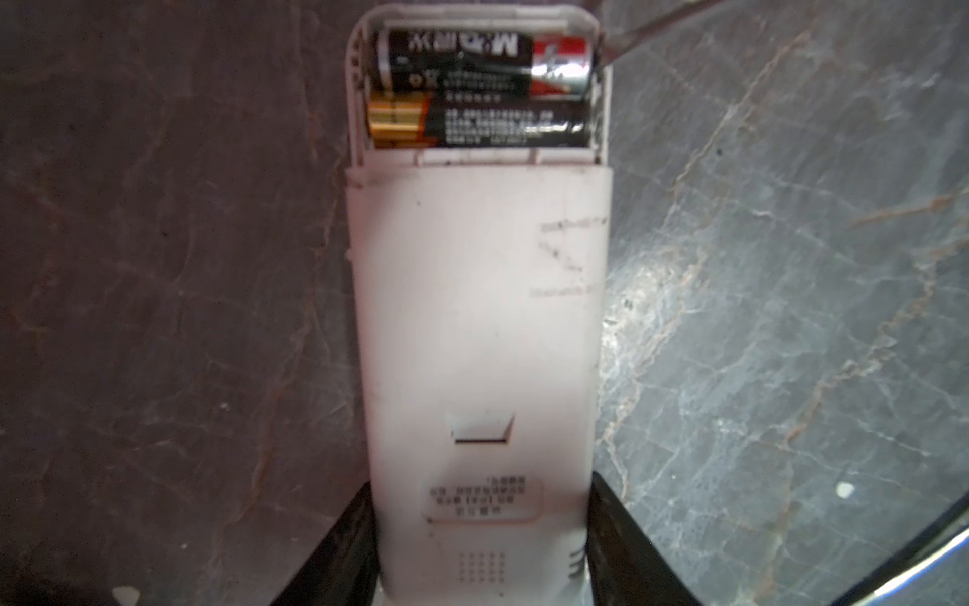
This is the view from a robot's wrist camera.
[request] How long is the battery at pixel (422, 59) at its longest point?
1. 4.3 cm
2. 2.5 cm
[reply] 1
